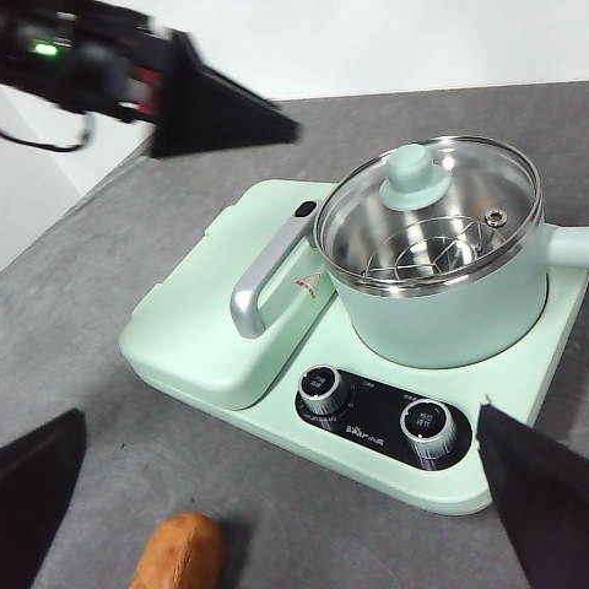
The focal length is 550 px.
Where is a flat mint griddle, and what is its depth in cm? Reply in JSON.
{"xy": [211, 308], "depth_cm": 49.4}
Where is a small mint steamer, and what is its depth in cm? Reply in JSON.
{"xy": [443, 308], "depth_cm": 35.9}
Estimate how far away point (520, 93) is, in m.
0.709
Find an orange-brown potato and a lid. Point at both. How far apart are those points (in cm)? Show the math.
Orange-brown potato: at (176, 554), depth ≈ 38.7 cm
Lid: at (425, 215), depth ≈ 38.5 cm
Gap across the image ≈ 29.3 cm
Depth gap = 38.7 − 38.5 = 0.2 cm
Distance = √(gap across the image² + depth gap²) = √(29.3² + 0.2²) = 29.3 cm
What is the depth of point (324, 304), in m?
0.486
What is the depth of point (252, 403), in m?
0.443
